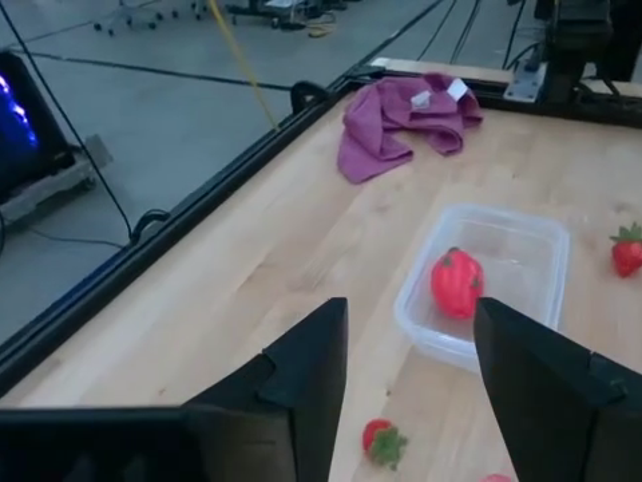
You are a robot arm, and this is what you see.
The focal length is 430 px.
Q: Is it true that the red fruit seen at (456, 272) is anywhere but the left half of the image?
A: yes
Q: If a scanner swept across the photo starting from its left edge, which would it reach first, the red fruit seen at (456, 272) or the strawberry seen at (631, 248)?
A: the red fruit
